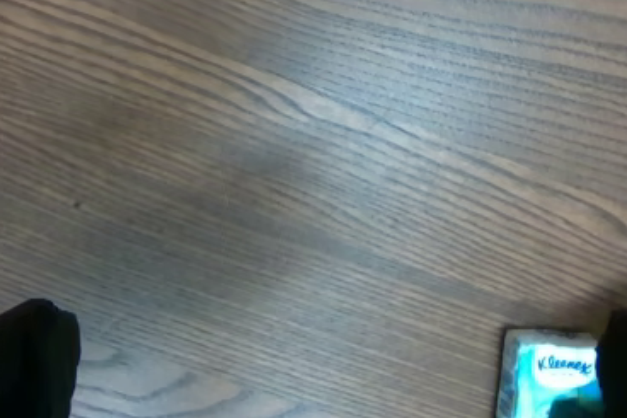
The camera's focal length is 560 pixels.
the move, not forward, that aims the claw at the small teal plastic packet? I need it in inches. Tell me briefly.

Correction is 4.5 inches to the right and 6.4 inches down.

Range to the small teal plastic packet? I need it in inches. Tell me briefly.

I'd say 11.4 inches.

